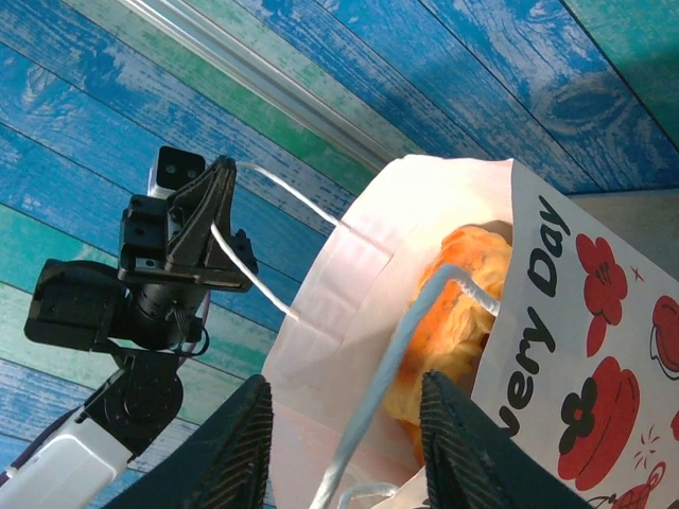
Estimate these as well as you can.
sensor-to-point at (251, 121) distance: 59cm.
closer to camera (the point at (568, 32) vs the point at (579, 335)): The point at (579, 335).
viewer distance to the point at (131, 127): 53cm.
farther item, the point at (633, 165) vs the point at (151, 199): The point at (633, 165).
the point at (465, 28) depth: 36cm.
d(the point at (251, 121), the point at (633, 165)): 47cm.
